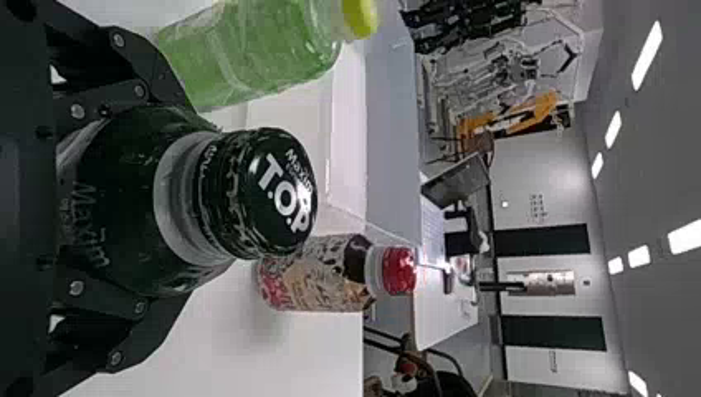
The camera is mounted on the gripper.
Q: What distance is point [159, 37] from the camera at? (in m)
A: The depth is 0.229 m.
